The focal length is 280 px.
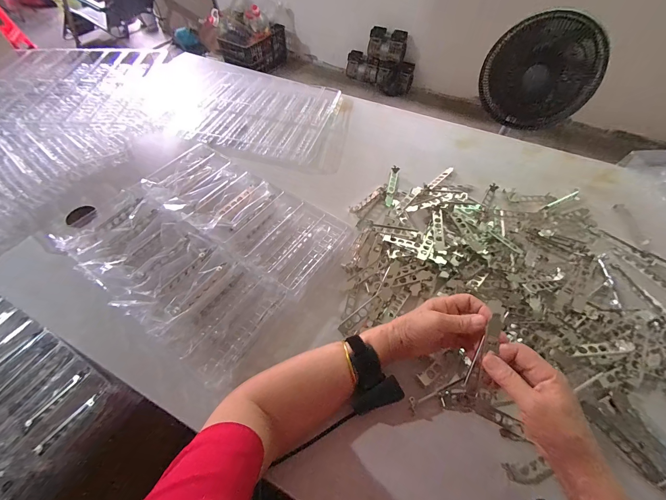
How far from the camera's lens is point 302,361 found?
1.267 feet

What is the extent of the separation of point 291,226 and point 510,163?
0.605 metres

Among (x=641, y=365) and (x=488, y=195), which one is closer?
(x=641, y=365)

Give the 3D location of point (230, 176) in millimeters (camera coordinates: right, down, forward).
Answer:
(-218, -157, 595)

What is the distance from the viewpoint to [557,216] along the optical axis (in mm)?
605

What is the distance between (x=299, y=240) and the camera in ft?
1.758

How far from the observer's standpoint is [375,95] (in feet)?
8.524

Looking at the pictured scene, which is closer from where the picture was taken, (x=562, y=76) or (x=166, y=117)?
(x=166, y=117)

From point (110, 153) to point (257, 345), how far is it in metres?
0.603

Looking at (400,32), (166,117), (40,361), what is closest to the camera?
(40,361)

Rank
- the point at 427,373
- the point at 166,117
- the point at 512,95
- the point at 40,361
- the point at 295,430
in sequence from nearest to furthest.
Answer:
the point at 295,430
the point at 427,373
the point at 40,361
the point at 166,117
the point at 512,95

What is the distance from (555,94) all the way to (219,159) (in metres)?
1.118

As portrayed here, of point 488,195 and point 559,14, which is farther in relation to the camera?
point 559,14

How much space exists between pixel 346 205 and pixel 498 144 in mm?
492

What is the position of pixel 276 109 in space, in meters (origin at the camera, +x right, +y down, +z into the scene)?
(-0.168, -0.417, 0.834)

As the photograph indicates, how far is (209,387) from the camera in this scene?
39.5 centimetres

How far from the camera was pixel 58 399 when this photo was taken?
1.762 ft

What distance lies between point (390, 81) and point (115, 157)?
2.458 metres

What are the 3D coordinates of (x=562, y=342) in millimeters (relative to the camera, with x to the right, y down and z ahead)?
(375, 151, 458)

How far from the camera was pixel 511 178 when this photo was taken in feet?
2.291

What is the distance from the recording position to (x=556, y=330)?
0.471 metres

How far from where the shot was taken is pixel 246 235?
0.545 metres

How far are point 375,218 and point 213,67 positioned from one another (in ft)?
2.742
